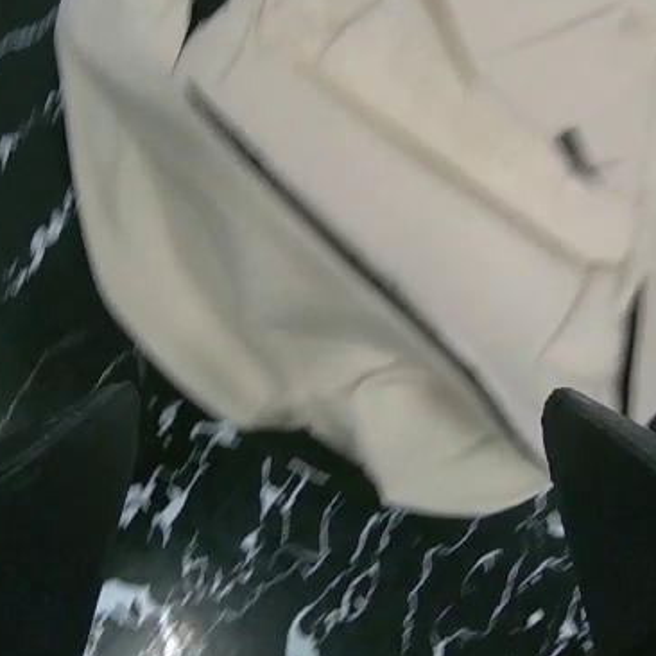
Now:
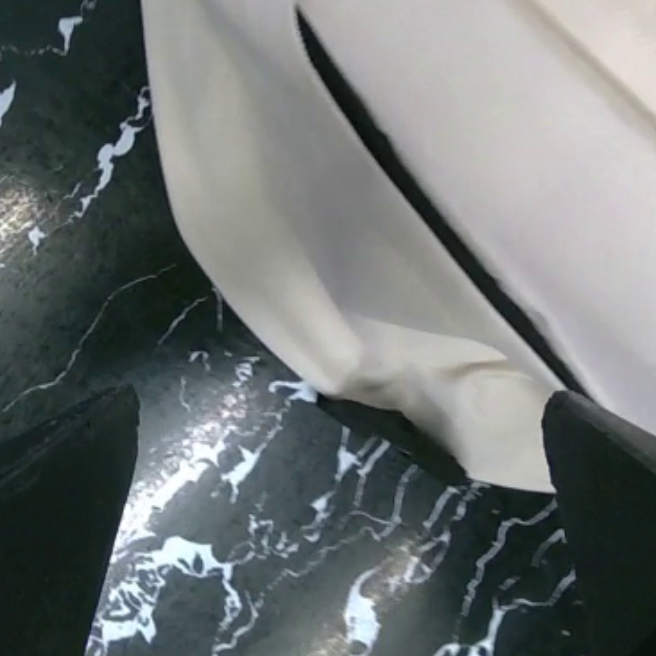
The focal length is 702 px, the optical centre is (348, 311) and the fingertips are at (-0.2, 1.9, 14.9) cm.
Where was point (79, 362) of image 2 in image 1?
[17, 414]
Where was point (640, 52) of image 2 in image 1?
[458, 142]
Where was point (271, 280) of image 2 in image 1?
[186, 328]
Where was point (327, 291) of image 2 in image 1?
[237, 333]
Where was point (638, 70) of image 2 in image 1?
[461, 156]
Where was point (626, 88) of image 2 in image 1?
[455, 171]
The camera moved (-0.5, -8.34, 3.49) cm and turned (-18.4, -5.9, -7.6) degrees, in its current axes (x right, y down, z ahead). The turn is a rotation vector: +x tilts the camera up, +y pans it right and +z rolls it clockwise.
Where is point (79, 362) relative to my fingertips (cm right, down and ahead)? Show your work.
Match in image 1: (17, 414)
Lens distortion: small
With the camera's turn undone = (17, 414) rotated by (18.4, 5.9, 7.6) degrees = (102, 148)
Shift in y = 148 - 362 = -214 px
Pixels from centre = 148 - 311 = -163 px
Depth = (focal length * move down - pixels from centre * move ahead) / shift = (702 * (-8.34) - (-163) * 3.49) / (-214) = (-5854.68 - (-568.87)) / (-214) = -5285.81 / (-214) = 24.7 cm
Right of the camera = (x - centre x) * depth / focal length = (79 - 348) * 24.7 / 702 = -9.5 cm
Down from the camera = (y - centre y) * depth / focal length = (362 - 311) * 24.7 / 702 = 1.8 cm
Offset = (right, down, depth) - fingertips = (-9.5, 1.8, 24.7) - (-0.2, 1.9, 14.9) = (-9.3, -0.1, 9.8) cm
If I closed now, would that point be between the fingertips? no
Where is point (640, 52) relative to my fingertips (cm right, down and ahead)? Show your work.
Match in image 1: (458, 142)
Lens distortion: small
With the camera's turn undone = (458, 142) rotated by (18.4, 5.9, 7.6) degrees = (598, -109)
Shift in y = -109 - 52 = -161 px
Pixels from centre = -109 - 311 = -420 px
Depth = (focal length * move down - pixels from centre * move ahead) / shift = (702 * (-8.34) - (-420) * 3.49) / (-161) = (-5854.68 - (-1465.8)) / (-161) = -4388.88 / (-161) = 27.3 cm
Right of the camera: about 11.5 cm
Down from the camera: about -10.1 cm
Offset = (right, down, depth) - fingertips = (11.5, -10.1, 27.3) - (-0.2, 1.9, 14.9) = (11.7, -12.0, 12.4) cm
If I closed now, would that point be between the fingertips? no
